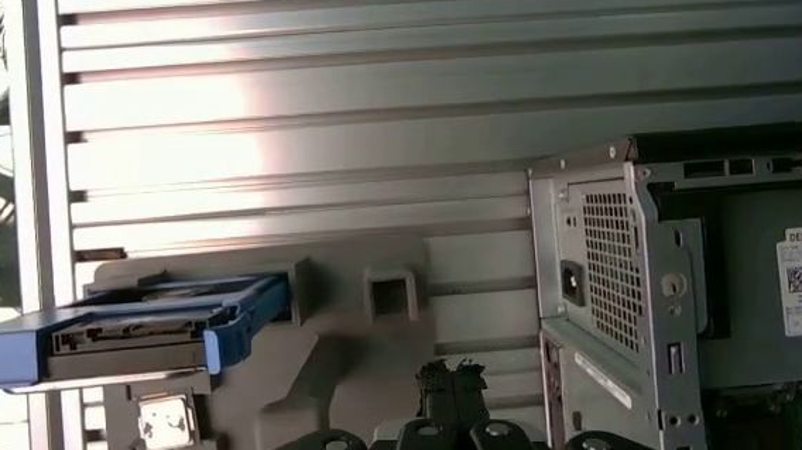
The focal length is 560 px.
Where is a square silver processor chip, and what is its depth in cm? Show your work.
Pixel: (164, 418)
Edges: (138, 426), (193, 420)
Apparent size = √((193 − 138)² + (426 − 420)²) = 55 px
Physical size ≈ 3.4 cm
Distance = focal length × physical size / apparent size = 560 × 3.4 / 55 = 34.6 cm
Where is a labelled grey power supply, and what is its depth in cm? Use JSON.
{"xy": [701, 253], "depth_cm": 20.6}
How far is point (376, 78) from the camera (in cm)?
37.5
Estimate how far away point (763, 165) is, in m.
0.210
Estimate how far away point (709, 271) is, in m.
0.206
